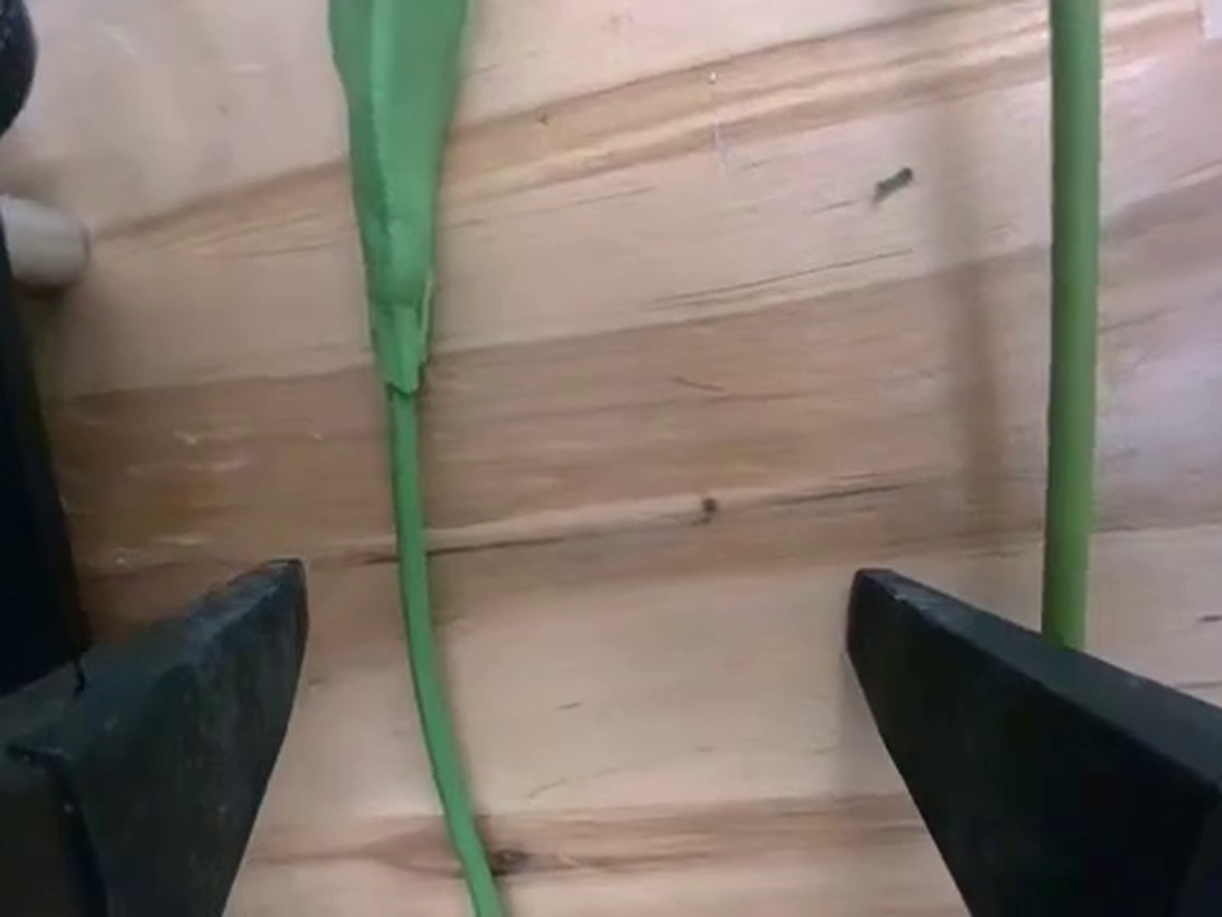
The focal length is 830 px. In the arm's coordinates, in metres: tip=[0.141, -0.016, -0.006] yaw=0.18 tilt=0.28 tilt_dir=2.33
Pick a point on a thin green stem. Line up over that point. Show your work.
Thin green stem: pixel (416, 612)
Where the gripper would land: (596, 594)
Gap right in the image ≈ -0.027 m
Gap up in the image ≈ -0.003 m
Image right, in the arm's axes = (cos(yaw), sin(yaw)) = (cos(0.18), sin(0.18)) = (0.984, 0.179)
Image up, in the arm's axes = (-sin(yaw), cos(yaw)) = (-0.179, 0.984)
Move = gap right * image right + gap up * image up = -0.027 * (0.984, 0.179) + (-0.003) * (-0.179, 0.984) = (-0.026, -0.008) m
Goal = tip + move = (0.141, -0.016) + (-0.026, -0.008) = (0.115, -0.024) m
Distance to move = sqrt((-0.026)^2 + (-0.008)^2) = 0.027 m
Lined up to begin with (within 0.02 m)? 0.027 >= 0.02, so no
